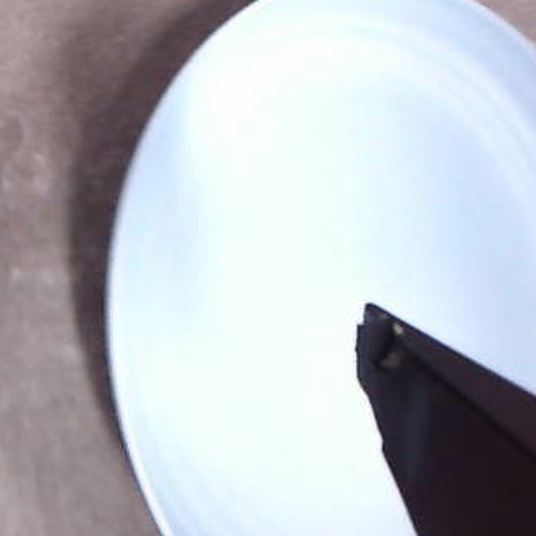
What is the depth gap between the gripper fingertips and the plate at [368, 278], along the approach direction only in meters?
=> 0.098
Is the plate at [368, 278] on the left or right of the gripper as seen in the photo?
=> right
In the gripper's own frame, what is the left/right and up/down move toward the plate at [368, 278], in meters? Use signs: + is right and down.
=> 0.067, 0.041
